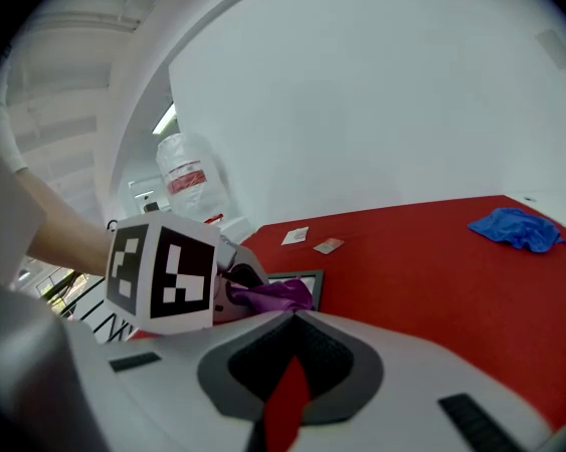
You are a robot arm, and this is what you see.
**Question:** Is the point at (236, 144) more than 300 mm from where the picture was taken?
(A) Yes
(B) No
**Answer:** A

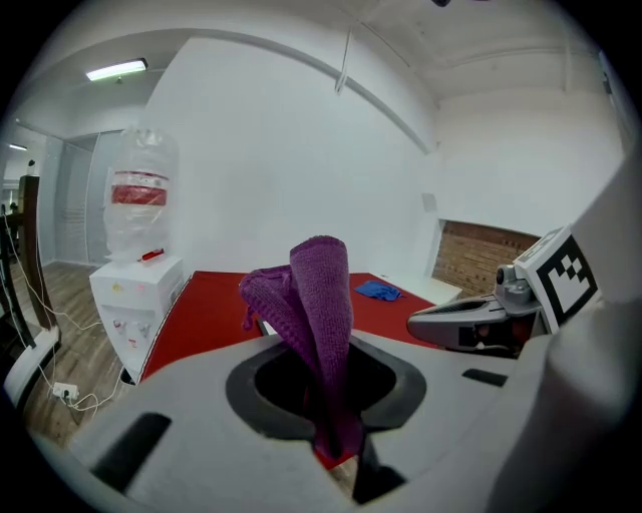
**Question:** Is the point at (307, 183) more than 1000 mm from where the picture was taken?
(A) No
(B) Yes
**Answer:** A

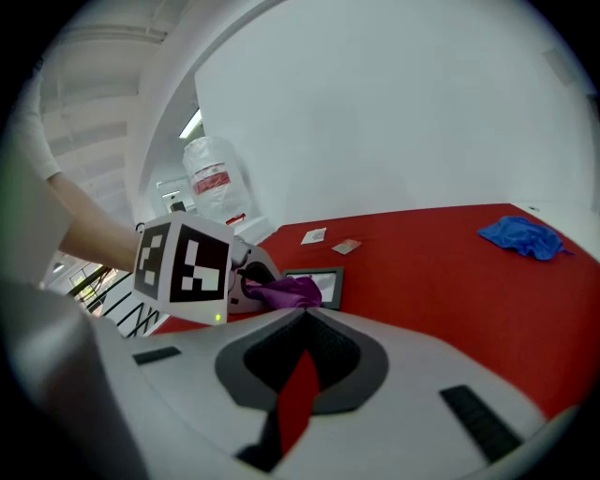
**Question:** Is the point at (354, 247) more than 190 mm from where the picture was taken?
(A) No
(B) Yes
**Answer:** B

